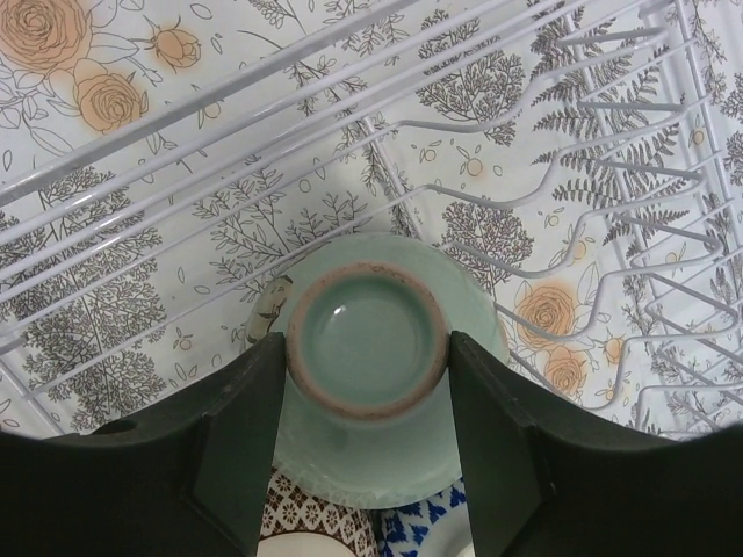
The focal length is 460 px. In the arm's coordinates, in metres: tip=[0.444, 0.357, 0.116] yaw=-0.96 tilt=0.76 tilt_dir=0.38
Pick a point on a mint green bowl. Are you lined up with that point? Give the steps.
Mint green bowl: at (367, 308)
Going straight down, the gripper lands at: (367, 341)
Error right in the image: about 0.001 m
Error up in the image: about 0.010 m
Image right, in the arm's axes = (cos(yaw), sin(yaw)) = (cos(-0.96), sin(-0.96)) = (0.574, -0.819)
Image up, in the arm's axes = (-sin(yaw), cos(yaw)) = (0.819, 0.574)
Move = error right * image right + error up * image up = 0.001 * (0.574, -0.819) + 0.010 * (0.819, 0.574) = (0.009, 0.005) m
New position = tip + move = (0.444, 0.357) + (0.009, 0.005) = (0.453, 0.362) m
Distance to move = sqrt(0.009^2 + 0.005^2) = 0.010 m
Lined up (within 0.02 m)? 0.010 < 0.02, so yes
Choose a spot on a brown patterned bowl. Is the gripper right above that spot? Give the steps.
Brown patterned bowl: at (303, 525)
Going straight down, the gripper lands at: (367, 341)
Error right in the image: about -0.021 m
Error up in the image: about -0.078 m
Image right, in the arm's axes = (cos(yaw), sin(yaw)) = (cos(-0.96), sin(-0.96)) = (0.574, -0.819)
Image up, in the arm's axes = (-sin(yaw), cos(yaw)) = (0.819, 0.574)
Move = error right * image right + error up * image up = -0.021 * (0.574, -0.819) + (-0.078) * (0.819, 0.574) = (-0.076, -0.028) m
New position = tip + move = (0.444, 0.357) + (-0.076, -0.028) = (0.368, 0.329) m
Distance to move = sqrt((-0.076)^2 + (-0.028)^2) = 0.081 m
Lined up (within 0.02 m)? 0.081 >= 0.02, so no
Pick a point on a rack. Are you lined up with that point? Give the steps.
Rack: at (698, 180)
Going straight down, the gripper lands at: (367, 341)
Error right in the image: about 0.221 m
Error up in the image: about 0.064 m
Image right, in the arm's axes = (cos(yaw), sin(yaw)) = (cos(-0.96), sin(-0.96)) = (0.574, -0.819)
Image up, in the arm's axes = (-sin(yaw), cos(yaw)) = (0.819, 0.574)
Move = error right * image right + error up * image up = 0.221 * (0.574, -0.819) + 0.064 * (0.819, 0.574) = (0.179, -0.144) m
New position = tip + move = (0.444, 0.357) + (0.179, -0.144) = (0.623, 0.213) m
Distance to move = sqrt(0.179^2 + (-0.144)^2) = 0.230 m
Lined up (within 0.02 m)? 0.230 >= 0.02, so no
